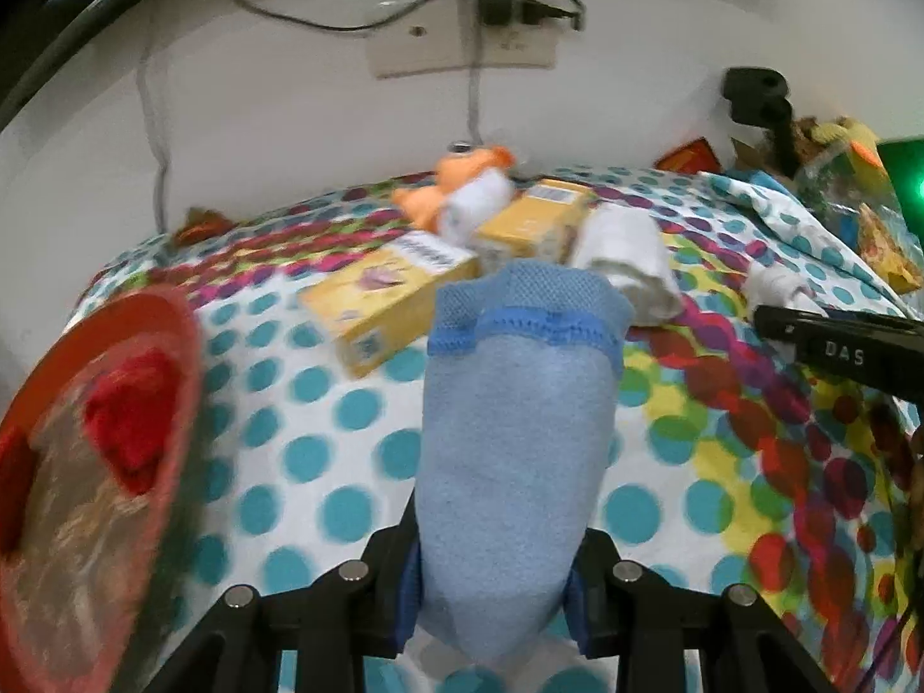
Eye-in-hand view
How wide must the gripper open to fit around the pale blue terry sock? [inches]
1.8 inches
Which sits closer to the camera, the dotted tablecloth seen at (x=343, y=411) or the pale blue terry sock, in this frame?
the pale blue terry sock
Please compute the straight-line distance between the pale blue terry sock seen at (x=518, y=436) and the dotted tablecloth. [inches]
4.5 inches
